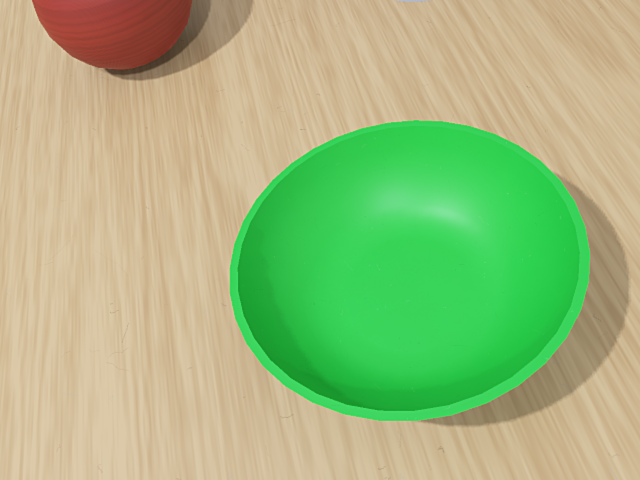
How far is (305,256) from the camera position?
0.253m

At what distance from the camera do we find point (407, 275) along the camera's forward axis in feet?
0.810

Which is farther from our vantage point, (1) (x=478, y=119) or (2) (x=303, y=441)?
(1) (x=478, y=119)

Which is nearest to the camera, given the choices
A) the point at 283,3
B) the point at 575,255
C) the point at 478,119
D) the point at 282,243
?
the point at 575,255

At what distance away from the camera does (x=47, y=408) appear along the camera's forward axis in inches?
9.86

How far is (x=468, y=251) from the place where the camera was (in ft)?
0.812

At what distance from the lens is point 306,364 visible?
22.0 cm

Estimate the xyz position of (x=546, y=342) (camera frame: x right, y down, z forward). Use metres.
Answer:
(0.067, 0.030, 0.193)

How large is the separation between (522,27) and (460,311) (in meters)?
0.162

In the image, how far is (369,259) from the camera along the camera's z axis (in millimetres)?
255

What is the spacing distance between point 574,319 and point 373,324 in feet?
0.236

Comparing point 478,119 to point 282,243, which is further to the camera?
point 478,119

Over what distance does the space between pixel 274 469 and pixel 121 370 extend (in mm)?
75

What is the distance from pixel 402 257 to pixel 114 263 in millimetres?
126

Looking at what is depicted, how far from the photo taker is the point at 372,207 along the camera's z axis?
10.33 inches

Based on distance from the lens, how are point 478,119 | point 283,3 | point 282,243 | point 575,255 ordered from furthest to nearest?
point 283,3
point 478,119
point 282,243
point 575,255

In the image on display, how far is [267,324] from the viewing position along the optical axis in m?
0.226

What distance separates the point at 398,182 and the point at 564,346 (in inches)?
3.43

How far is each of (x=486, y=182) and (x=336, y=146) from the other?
0.058 metres

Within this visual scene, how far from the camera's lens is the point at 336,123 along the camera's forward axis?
0.307 meters

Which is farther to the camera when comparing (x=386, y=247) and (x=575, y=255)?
(x=386, y=247)

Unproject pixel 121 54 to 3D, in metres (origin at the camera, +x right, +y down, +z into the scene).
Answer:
(-0.100, -0.094, 0.331)

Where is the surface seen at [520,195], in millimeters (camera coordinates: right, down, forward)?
(72, -16, 236)
